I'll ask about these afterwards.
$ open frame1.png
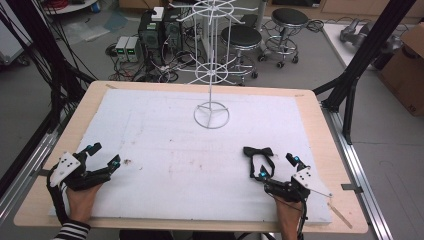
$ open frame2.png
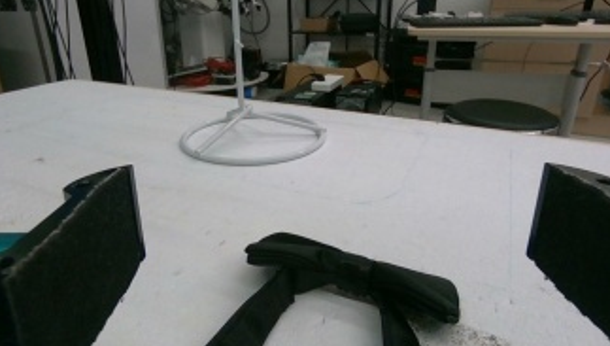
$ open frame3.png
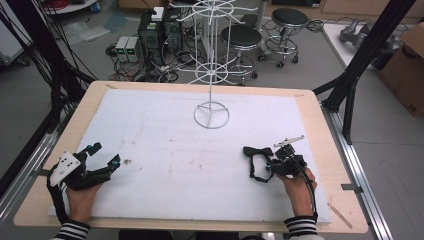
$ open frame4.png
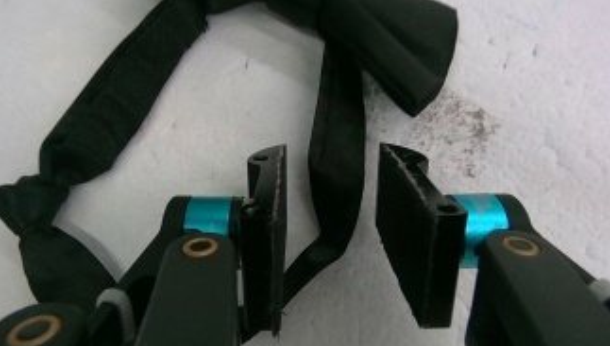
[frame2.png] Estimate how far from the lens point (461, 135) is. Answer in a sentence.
I'd estimate 0.407m.
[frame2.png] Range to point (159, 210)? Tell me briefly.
Around 0.274m.
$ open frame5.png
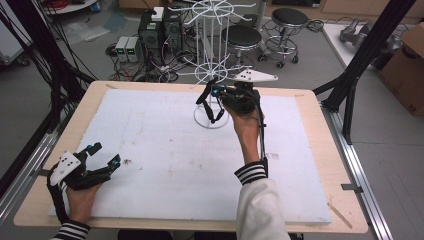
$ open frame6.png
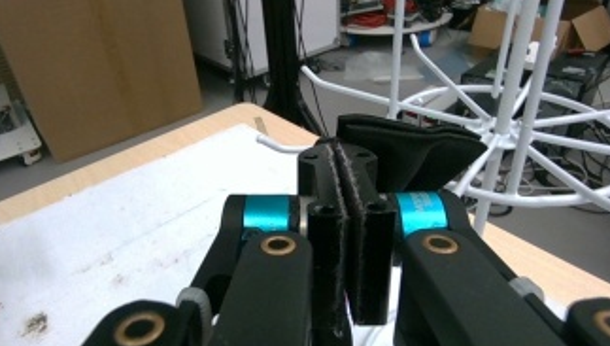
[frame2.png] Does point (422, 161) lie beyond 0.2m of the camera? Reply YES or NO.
YES.
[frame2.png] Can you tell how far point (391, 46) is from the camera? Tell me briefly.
Roughly 2.888m.
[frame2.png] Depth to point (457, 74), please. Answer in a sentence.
The camera is 1.850m from point (457, 74).
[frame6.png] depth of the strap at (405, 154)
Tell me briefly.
Depth: 0.166m.
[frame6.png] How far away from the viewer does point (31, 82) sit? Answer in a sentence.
Its depth is about 1.600m.
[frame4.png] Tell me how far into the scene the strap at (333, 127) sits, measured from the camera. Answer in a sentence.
It's about 0.115m away.
